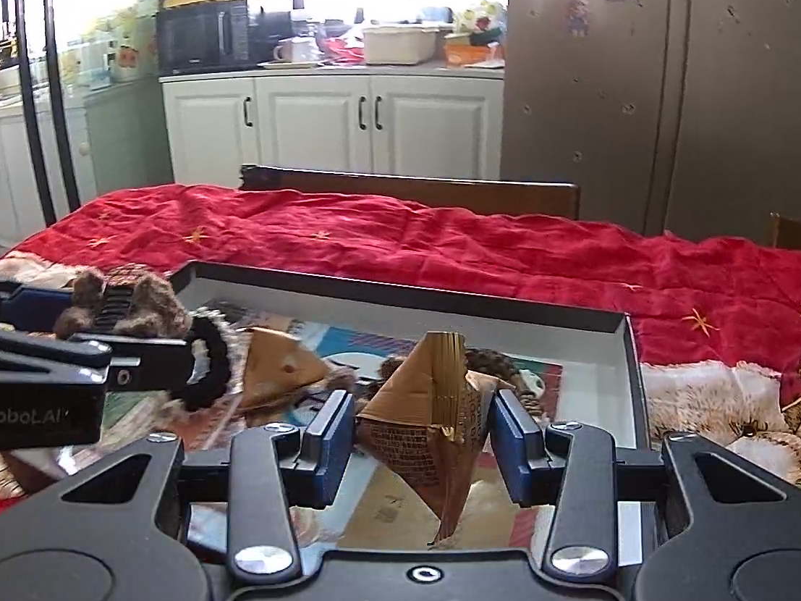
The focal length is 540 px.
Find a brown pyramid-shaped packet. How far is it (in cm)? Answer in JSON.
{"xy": [425, 425], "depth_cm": 12.3}
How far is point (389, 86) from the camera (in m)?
1.69
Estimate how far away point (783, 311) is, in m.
0.38
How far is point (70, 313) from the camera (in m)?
0.17
